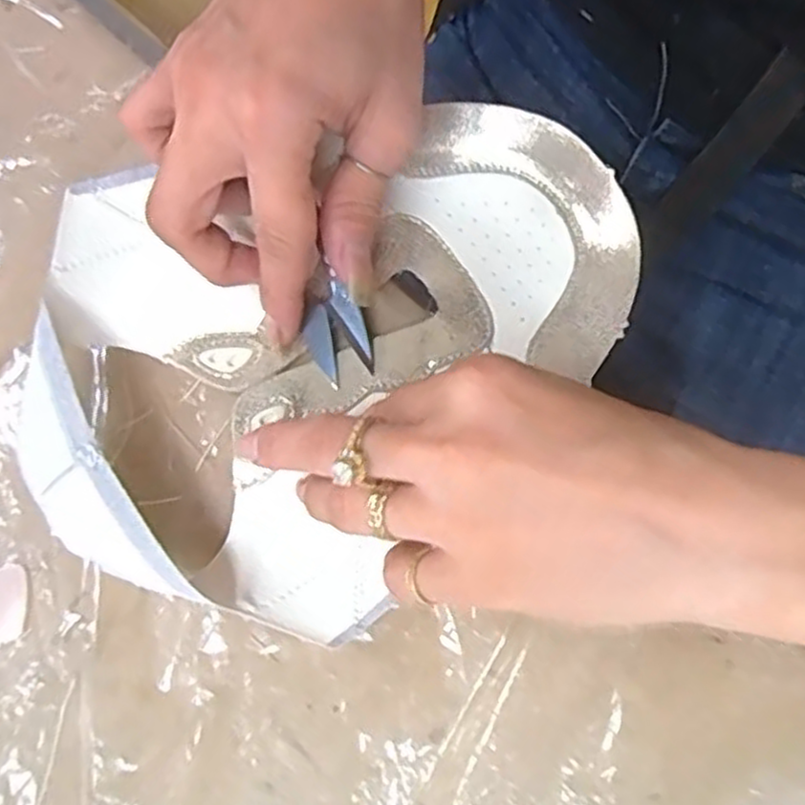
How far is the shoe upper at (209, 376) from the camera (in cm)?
26.7
